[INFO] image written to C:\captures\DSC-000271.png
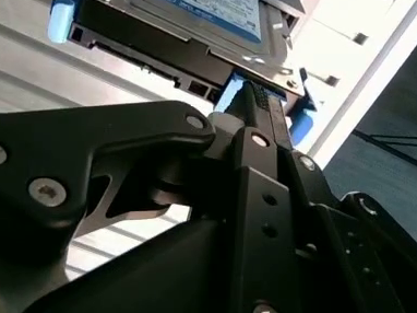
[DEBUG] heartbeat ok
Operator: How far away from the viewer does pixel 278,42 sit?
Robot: ~21.9 cm
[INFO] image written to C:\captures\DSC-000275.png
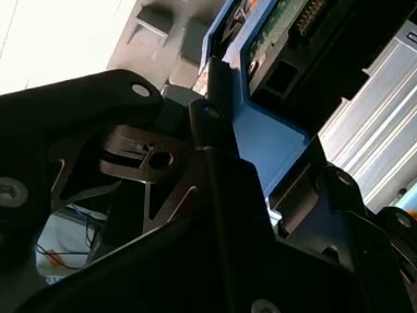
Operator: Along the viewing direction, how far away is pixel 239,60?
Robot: ~15.3 cm
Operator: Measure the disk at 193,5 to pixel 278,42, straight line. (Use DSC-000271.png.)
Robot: ~4.7 cm
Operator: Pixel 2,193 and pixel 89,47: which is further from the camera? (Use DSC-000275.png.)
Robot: Pixel 89,47
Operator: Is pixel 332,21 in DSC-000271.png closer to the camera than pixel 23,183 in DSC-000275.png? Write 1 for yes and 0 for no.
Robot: 0
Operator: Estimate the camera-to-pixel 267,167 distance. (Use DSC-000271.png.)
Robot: ~11.0 cm
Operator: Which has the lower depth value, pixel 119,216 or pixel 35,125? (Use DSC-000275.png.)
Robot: Pixel 35,125
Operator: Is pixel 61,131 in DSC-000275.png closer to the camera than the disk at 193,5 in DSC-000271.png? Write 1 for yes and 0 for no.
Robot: 1
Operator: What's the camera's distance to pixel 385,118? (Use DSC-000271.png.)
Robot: ~124.4 cm
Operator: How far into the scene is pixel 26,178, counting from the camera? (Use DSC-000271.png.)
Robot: ~7.5 cm
